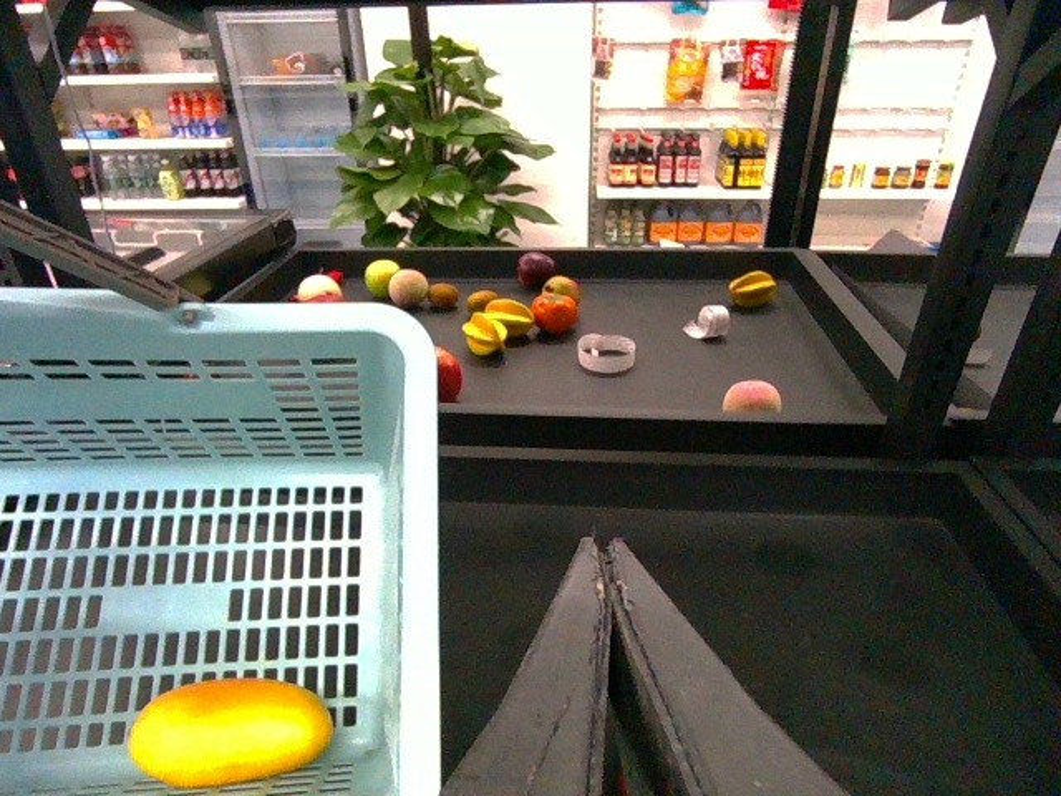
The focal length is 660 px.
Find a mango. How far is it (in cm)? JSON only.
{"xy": [229, 728], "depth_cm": 39.1}
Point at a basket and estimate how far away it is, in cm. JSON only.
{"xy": [216, 350], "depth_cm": 36.3}
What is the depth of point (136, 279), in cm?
31.8
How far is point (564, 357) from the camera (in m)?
1.149
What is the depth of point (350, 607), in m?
0.476
